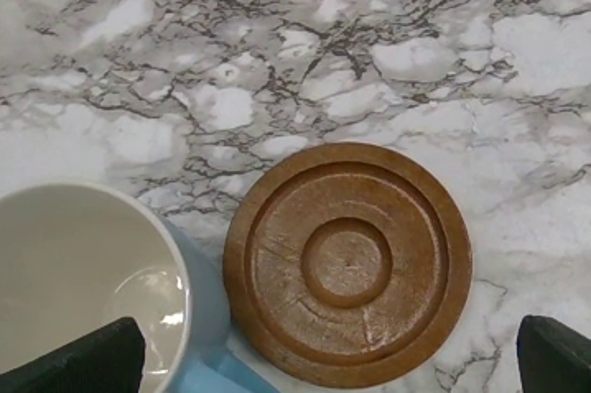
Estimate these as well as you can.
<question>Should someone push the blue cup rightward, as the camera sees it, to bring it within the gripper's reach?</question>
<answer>yes</answer>
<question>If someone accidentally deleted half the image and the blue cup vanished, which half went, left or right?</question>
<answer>left</answer>
